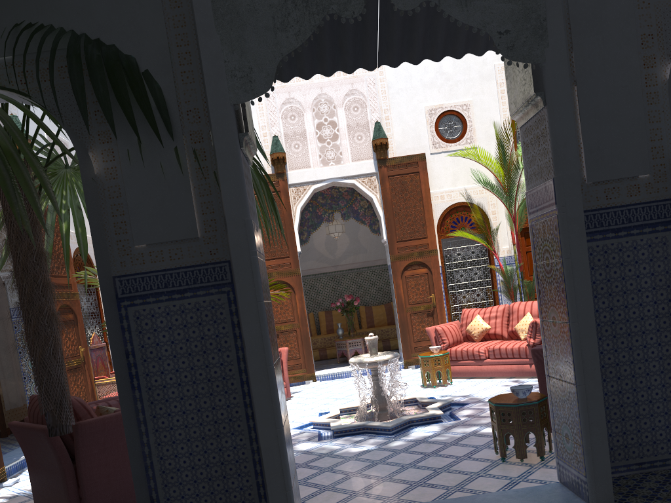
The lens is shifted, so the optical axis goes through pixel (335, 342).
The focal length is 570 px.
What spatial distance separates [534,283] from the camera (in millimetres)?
6176

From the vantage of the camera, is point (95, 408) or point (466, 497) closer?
point (466, 497)

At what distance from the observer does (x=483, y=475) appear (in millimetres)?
2885

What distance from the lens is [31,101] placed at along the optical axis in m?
2.12

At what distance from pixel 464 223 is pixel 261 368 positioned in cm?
542

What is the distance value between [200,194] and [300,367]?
4725mm

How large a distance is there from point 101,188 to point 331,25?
1347 millimetres

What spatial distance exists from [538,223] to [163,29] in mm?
1629

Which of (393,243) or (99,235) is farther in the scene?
(393,243)

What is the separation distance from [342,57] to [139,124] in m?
1.18

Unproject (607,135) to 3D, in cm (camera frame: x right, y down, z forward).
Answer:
(108, -82, 228)

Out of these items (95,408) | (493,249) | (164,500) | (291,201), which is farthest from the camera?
(291,201)

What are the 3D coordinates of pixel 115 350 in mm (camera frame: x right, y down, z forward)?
(-847, 30, 2204)

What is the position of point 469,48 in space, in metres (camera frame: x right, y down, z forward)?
(0.69, -1.51, 2.95)

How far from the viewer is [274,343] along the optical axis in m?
2.21

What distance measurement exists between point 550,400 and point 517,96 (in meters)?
1.20

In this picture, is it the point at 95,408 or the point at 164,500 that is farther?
the point at 95,408

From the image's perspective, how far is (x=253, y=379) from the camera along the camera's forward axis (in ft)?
6.70

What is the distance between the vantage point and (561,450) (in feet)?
7.59

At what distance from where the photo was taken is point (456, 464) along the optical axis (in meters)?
3.11

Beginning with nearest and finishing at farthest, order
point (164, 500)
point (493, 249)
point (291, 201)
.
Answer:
point (164, 500) < point (493, 249) < point (291, 201)

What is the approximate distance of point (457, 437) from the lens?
3659 mm

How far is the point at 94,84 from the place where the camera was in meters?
2.14
